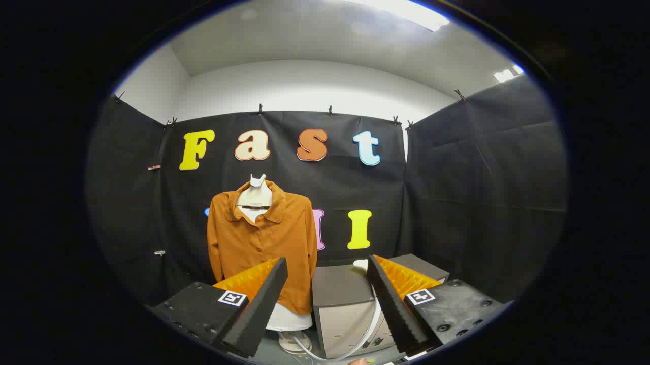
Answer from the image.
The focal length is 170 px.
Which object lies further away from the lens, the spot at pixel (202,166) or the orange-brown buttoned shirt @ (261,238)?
the spot at pixel (202,166)
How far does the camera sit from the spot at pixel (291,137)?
1033 millimetres
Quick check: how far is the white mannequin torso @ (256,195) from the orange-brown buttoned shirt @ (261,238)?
182 millimetres
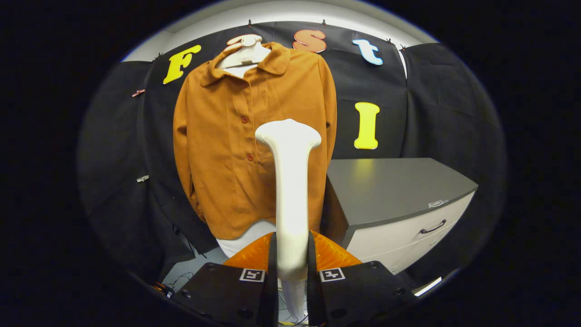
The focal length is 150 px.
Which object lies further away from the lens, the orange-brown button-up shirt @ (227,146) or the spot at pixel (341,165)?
the spot at pixel (341,165)
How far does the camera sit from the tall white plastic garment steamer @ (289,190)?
131 millimetres
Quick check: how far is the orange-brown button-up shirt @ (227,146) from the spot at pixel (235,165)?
58 millimetres
